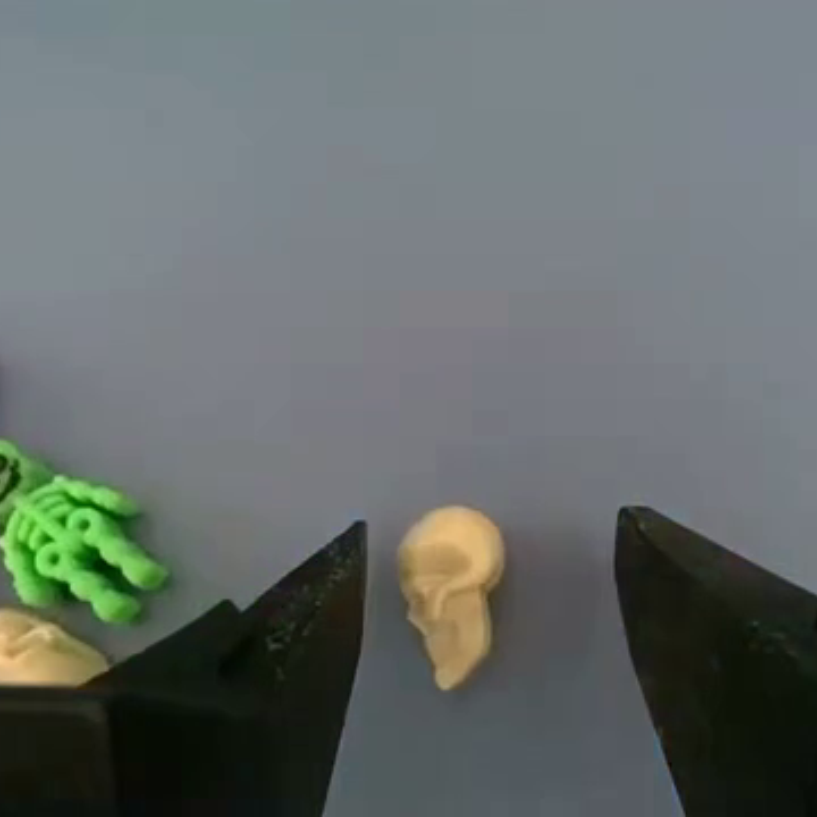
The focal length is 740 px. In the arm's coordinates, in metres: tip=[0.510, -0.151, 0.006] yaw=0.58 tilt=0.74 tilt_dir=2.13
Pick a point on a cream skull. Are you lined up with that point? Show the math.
Cream skull: at (450, 582)
Spot straight below the gripper: (474, 543)
Error right in the image ≈ -0.004 m
Error up in the image ≈ -0.006 m
Image right, in the arm's axes = (cos(yaw), sin(yaw)) = (cos(0.58), sin(0.58)) = (0.836, 0.548)
Image up, in the arm's axes = (-sin(yaw), cos(yaw)) = (-0.548, 0.836)
Move = error right · image right + error up · image up = -0.004 · (0.836, 0.548) + (-0.006) · (-0.548, 0.836) = (0.000, -0.007) m
Target = tip + move = (0.510, -0.151) + (0.000, -0.007) = (0.510, -0.158) m
Distance to move = √(0.000² + (-0.007)²) = 0.007 m
Lined up (within 0.02 m)? 0.007 < 0.02, so yes
